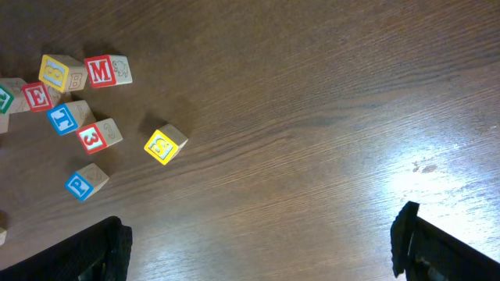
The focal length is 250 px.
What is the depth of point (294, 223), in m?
0.320
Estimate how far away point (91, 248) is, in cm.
7.2
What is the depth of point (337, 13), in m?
0.247
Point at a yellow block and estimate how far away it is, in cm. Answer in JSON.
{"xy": [160, 147], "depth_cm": 28.0}
